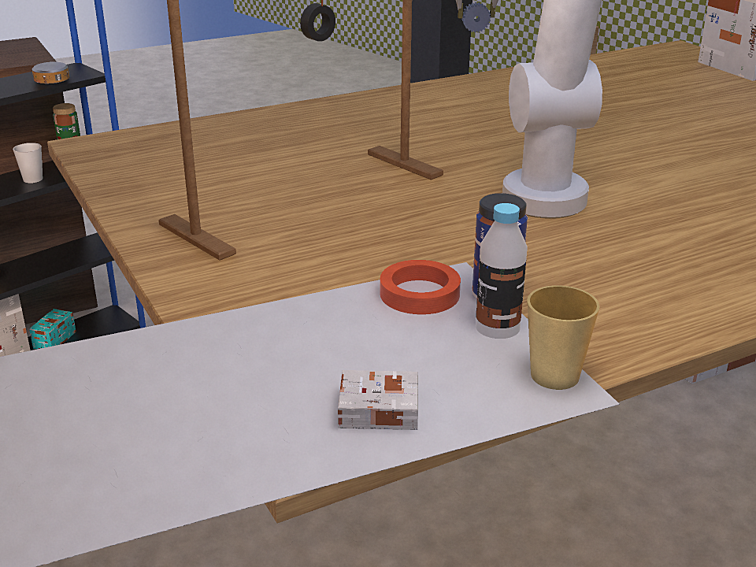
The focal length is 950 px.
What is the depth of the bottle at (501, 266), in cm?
120.3
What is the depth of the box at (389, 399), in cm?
103.5
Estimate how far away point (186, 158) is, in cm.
134.8
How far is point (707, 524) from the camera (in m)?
2.07
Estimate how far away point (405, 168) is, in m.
1.66
